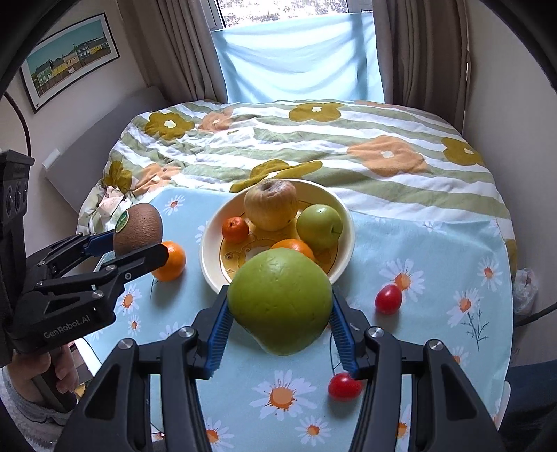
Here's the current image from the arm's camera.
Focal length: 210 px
- the large green apple at column 280, row 301 depth estimate: 83 mm
- depth reading for the small green apple at column 319, row 226: 237 mm
- the daisy tablecloth at column 435, row 250 distance from viewpoint: 237 mm
- the small tangerine at column 235, row 229 z distance from camera: 282 mm
- true distance the small tangerine at column 235, row 229 to the cream bowl at column 209, row 240: 42 mm
- the flowered striped quilt at column 313, row 146 camera range: 743 mm
- camera-to-spot at pixel column 417, row 146 distance: 645 mm
- measured depth of the cream bowl at column 209, row 240: 287 mm
